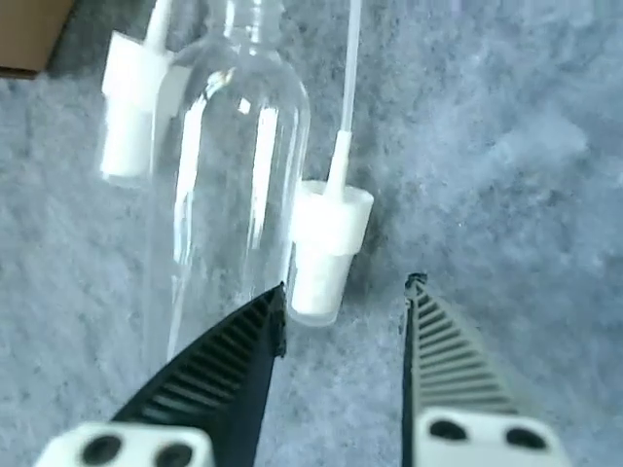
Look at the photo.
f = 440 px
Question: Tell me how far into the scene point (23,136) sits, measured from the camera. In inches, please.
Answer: Approx. 6.5 inches

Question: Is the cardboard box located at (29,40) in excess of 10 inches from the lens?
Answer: No

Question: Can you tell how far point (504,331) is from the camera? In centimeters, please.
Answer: Approx. 14.6 centimeters

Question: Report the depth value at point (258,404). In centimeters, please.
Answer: Approx. 10.4 centimeters

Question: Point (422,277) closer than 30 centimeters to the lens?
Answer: Yes

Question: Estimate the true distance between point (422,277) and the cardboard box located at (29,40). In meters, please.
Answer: Approx. 0.147 meters

